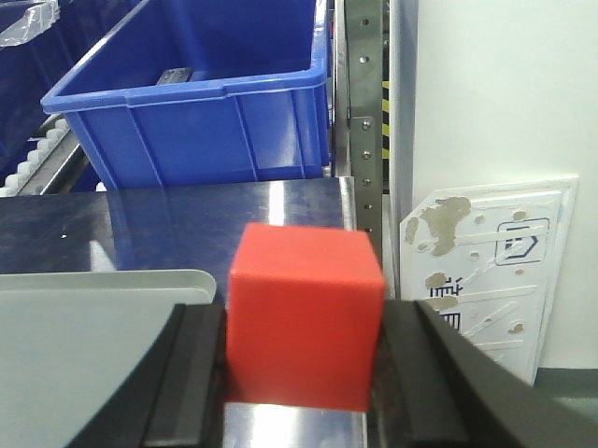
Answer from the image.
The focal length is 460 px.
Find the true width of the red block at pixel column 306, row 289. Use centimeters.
3.2 cm
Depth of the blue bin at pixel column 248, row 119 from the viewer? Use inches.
22.3 in
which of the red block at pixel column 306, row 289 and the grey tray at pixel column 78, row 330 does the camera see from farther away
The grey tray
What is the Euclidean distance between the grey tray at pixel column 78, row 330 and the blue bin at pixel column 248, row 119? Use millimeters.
299 mm
